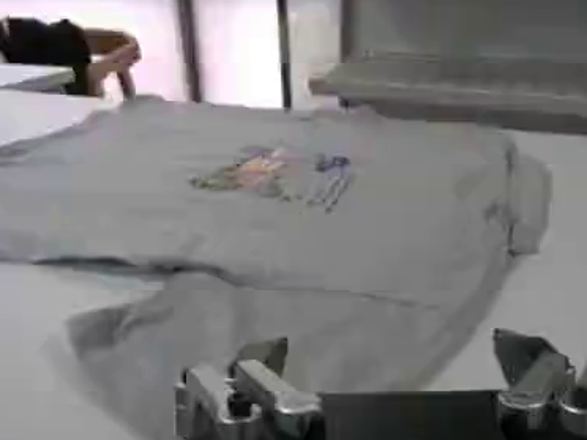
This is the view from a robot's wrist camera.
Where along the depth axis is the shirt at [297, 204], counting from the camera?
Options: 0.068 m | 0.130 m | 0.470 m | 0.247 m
0.470 m
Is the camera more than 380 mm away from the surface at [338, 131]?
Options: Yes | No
Yes
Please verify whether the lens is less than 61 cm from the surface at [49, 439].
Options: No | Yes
Yes
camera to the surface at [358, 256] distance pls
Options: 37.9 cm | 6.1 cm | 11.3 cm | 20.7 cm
37.9 cm
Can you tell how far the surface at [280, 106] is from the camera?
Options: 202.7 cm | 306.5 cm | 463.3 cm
202.7 cm
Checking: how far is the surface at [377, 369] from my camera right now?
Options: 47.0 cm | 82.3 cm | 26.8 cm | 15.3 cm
26.8 cm
